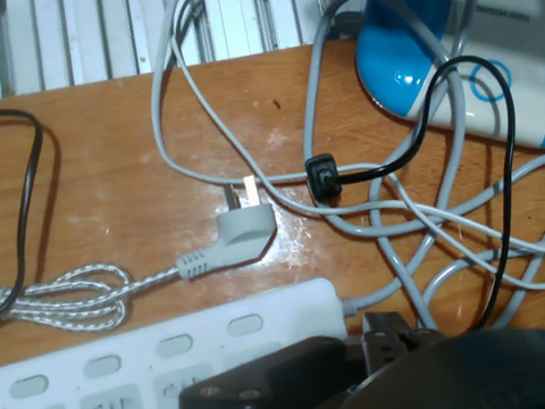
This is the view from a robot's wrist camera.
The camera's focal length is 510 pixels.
Measured from the camera, is the socket at (186,340) farther than the spot at (425,152)?
=> no
Which is farther away in this picture, the spot at (523,281) or the spot at (47,74)?
=> the spot at (47,74)
From where this photo was taken, how far away is the spot at (11,322)? Roughly is fine.
=> 0.34 metres
Say the depth of the spot at (345,249). Roughly is fine.
=> 0.34 metres
depth from camera for the spot at (134,193)
Roughly is fine.
=> 0.35 metres
Range to the spot at (386,282)? Roughly is fine.
=> 0.34 metres
